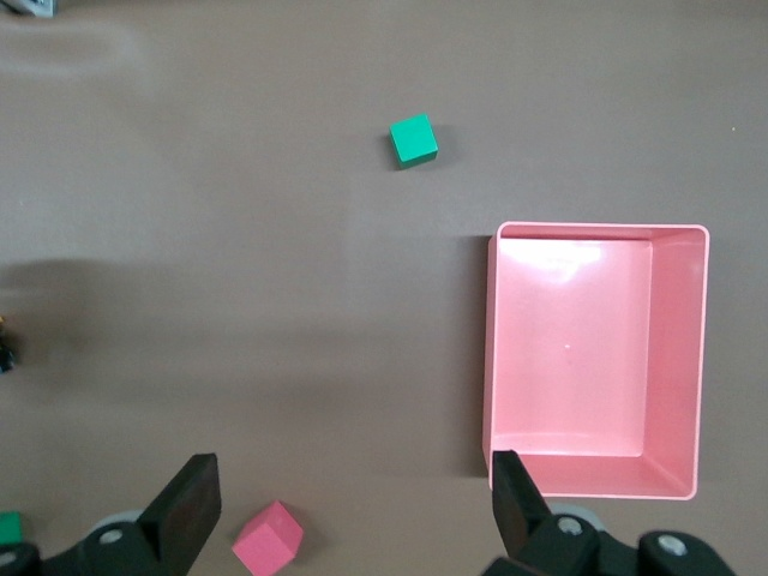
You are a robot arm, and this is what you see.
Look at the pink bin at (595, 333): is the green cube at (414, 143) to its left or its right in the photo?
a: left
b: right
=> a
Is the green cube at (414, 143) less broad than 0.03 m?
a: Yes
b: No
=> b
In the picture, would the pink cube at (268, 543) be moved right or left to get to the pink bin at (595, 333)?
a: right
b: left
=> a
With respect to the pink cube at (268, 543), does the green cube at (414, 143) appear down or up in the frame?
a: down
b: up
=> b
